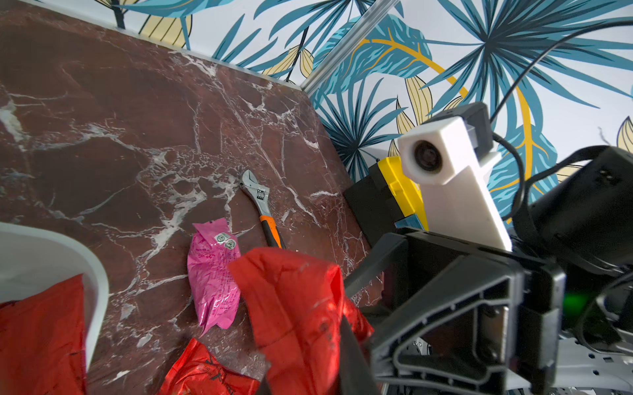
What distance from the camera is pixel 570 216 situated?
0.468 ft

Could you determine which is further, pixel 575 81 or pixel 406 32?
pixel 406 32

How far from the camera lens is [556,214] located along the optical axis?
0.15m

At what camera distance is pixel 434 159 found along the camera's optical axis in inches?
5.16

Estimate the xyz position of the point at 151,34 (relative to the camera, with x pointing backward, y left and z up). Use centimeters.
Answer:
(-39.6, 29.4, 27.3)

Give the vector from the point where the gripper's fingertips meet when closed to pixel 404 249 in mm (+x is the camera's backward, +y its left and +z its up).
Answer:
(-64, -64, 15)

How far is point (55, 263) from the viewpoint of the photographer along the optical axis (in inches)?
6.43

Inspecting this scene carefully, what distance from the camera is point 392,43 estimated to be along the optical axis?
65.0cm

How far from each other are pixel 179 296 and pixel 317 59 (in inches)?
28.38

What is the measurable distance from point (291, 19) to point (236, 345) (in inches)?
24.89

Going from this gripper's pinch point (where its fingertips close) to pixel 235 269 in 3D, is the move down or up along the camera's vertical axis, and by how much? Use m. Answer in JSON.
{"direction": "up", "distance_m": 0.025}

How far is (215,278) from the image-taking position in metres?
0.25

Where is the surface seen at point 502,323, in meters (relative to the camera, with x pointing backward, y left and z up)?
(-0.107, -0.091, -0.058)

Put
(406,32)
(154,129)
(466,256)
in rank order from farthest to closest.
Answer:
(406,32), (154,129), (466,256)

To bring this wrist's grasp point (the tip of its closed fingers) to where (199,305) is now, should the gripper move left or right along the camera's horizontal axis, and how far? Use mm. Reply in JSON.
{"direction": "left", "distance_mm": 122}

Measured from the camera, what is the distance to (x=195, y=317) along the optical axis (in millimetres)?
254

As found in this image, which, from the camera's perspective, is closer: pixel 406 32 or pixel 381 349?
pixel 381 349

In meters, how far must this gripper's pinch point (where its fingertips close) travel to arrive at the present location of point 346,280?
0.05

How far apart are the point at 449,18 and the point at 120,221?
0.80 meters

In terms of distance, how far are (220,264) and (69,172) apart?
0.18 meters

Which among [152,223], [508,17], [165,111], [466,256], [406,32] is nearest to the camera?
[466,256]

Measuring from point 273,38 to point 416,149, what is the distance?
561 mm

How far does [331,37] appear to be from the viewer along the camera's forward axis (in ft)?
2.18

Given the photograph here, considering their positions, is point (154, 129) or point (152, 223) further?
point (154, 129)

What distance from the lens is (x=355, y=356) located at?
6.7 centimetres

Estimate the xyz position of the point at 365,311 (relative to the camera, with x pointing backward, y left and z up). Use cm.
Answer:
(-15.0, -3.4, -7.3)

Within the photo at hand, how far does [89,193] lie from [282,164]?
12.48 inches
